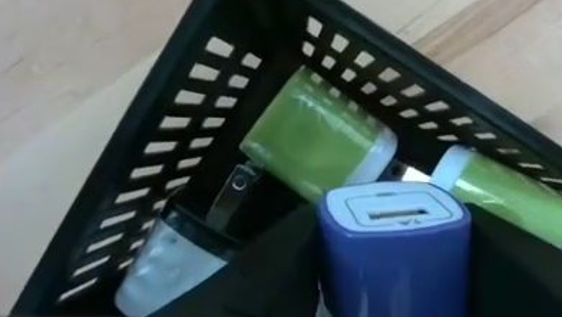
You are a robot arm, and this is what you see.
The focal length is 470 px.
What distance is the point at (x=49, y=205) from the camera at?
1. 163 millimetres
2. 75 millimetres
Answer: 1
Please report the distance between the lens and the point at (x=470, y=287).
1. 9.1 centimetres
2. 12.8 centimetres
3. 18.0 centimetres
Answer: 1
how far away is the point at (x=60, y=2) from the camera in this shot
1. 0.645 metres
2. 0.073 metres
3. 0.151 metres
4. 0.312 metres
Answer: 3
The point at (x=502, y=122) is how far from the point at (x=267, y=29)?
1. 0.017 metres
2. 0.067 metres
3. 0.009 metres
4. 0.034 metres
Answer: 2
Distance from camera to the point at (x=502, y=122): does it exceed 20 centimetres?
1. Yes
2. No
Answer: 2
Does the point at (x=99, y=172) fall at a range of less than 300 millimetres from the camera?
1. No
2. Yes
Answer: 2
